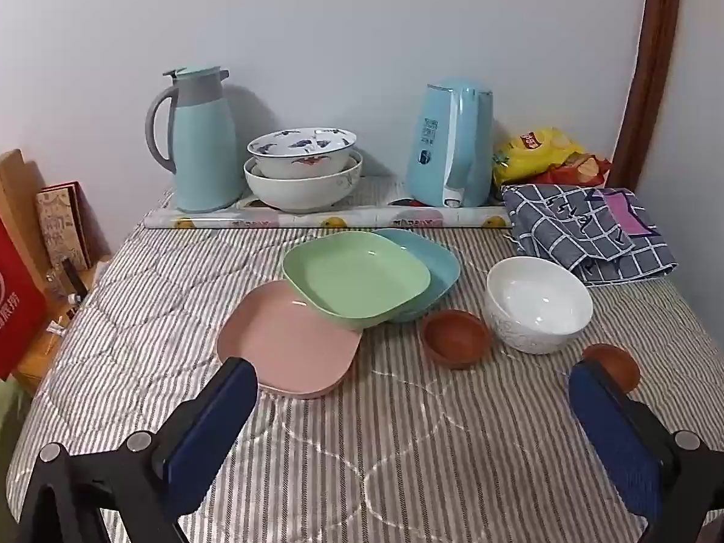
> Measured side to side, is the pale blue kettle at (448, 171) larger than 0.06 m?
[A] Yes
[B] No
[A] Yes
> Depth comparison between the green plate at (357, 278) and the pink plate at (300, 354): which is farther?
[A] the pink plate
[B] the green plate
[B] the green plate
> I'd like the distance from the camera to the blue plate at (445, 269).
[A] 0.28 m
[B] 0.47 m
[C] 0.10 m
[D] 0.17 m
[B] 0.47 m
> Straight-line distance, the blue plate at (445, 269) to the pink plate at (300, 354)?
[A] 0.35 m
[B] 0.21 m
[B] 0.21 m
